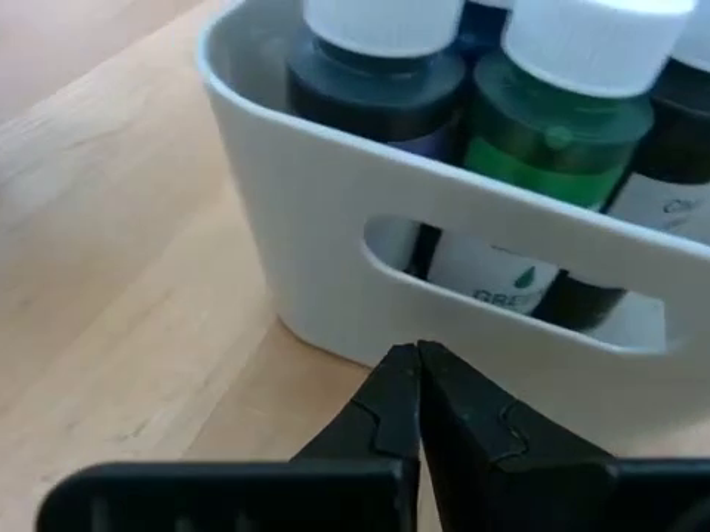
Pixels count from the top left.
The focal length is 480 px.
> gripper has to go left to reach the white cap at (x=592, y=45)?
No
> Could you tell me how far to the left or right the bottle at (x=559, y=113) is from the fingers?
2 cm to the right
